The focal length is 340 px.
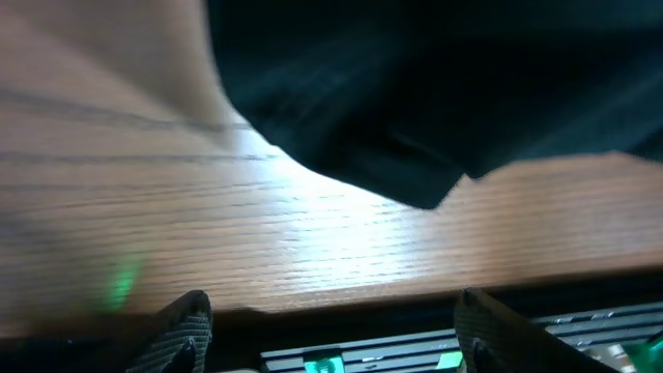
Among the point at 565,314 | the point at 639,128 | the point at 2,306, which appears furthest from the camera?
the point at 565,314

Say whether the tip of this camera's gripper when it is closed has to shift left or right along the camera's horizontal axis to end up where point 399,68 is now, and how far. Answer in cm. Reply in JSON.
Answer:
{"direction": "right", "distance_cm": 2.0}

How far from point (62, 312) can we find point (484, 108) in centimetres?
22.4

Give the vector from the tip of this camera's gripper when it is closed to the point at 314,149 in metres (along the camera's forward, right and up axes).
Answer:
(0.015, -0.005, 0.046)

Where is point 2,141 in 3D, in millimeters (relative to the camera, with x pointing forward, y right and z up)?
(109, -109, 15)

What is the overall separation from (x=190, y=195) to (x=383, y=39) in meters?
0.092

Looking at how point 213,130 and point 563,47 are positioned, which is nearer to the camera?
point 563,47

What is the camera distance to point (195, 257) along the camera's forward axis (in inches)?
6.20

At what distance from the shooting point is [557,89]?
9.5 centimetres

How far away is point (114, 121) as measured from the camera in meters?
0.108

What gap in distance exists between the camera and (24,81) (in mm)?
97

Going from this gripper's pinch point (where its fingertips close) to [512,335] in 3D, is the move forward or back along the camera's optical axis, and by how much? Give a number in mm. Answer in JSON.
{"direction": "back", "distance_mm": 24}

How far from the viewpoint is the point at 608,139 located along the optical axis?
0.116 metres

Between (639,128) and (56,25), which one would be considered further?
(639,128)

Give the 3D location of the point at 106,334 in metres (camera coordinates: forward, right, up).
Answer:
(0.197, -0.135, -0.087)

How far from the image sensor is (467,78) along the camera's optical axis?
0.318 ft

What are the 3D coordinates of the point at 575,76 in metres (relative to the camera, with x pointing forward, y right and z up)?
(0.095, 0.069, 0.032)

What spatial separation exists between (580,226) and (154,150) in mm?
198

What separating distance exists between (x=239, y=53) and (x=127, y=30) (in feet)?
0.103

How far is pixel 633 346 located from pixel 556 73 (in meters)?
0.248

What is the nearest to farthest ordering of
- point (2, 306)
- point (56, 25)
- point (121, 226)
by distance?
1. point (56, 25)
2. point (121, 226)
3. point (2, 306)

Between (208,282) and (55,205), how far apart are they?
74 millimetres

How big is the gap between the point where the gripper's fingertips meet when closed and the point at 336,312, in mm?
117

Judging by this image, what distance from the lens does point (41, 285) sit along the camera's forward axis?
161 millimetres

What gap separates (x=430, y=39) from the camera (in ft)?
0.307

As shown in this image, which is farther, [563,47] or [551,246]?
[551,246]

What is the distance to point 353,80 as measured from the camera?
0.325ft
